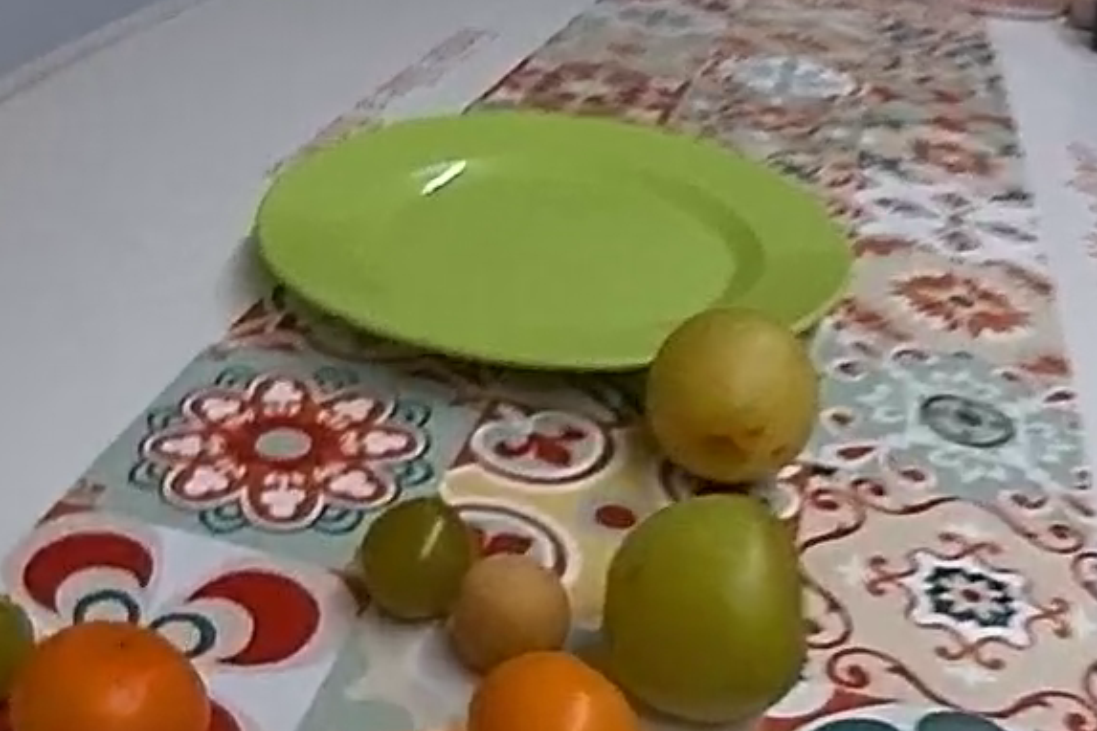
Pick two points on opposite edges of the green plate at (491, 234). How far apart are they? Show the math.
Actual size ~ 21.8 cm
Endpoints: (259, 209), (847, 274)
Size in the image = sqrt((847 - 259)**2 + (274 - 209)**2) = 592 px
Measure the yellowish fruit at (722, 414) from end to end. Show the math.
Actual size ~ 4.7 cm
Endpoints: (693, 473), (769, 320)
Size in the image = sqrt((769 - 693)**2 + (473 - 320)**2) = 171 px
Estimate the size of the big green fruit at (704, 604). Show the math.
Actual size ~ 4.8 cm
Endpoints: (704, 496), (704, 722)
Size in the image = 722 - 496 = 226 px
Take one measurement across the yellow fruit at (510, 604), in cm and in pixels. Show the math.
Actual size ~ 2.8 cm
Endpoints: (446, 624), (565, 588)
Size in the image = sqrt((565 - 446)**2 + (624 - 588)**2) = 124 px
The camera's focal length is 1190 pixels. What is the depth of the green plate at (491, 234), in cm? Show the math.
Depth = focal length * actual size / size in the image = 1190 * 21.8 / 592 = 43.8 cm
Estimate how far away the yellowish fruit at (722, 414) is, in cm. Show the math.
Depth = focal length * actual size / size in the image = 1190 * 4.7 / 171 = 32.7 cm
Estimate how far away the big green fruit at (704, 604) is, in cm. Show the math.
Depth = focal length * actual size / size in the image = 1190 * 4.8 / 226 = 25.3 cm
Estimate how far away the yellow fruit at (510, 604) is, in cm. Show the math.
Depth = focal length * actual size / size in the image = 1190 * 2.8 / 124 = 26.9 cm
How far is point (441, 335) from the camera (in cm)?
35.7
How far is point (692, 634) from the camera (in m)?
0.241
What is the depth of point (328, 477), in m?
0.331
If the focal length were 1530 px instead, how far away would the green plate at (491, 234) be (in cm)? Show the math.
Depth = focal length * actual size / size in the image = 1530 * 21.8 / 592 = 56.3 cm
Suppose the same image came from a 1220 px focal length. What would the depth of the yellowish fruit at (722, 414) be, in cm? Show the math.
Depth = focal length * actual size / size in the image = 1220 * 4.7 / 171 = 33.5 cm
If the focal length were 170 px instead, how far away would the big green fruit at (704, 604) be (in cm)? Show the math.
Depth = focal length * actual size / size in the image = 170 * 4.8 / 226 = 3.6 cm
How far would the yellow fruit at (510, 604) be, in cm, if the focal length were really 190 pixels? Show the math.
Depth = focal length * actual size / size in the image = 190 * 2.8 / 124 = 4.3 cm
